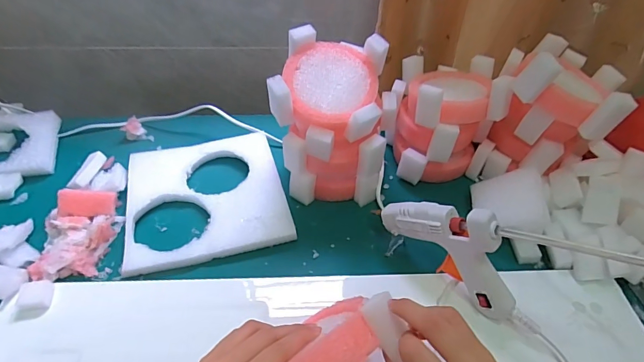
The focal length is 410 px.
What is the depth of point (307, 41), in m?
0.393
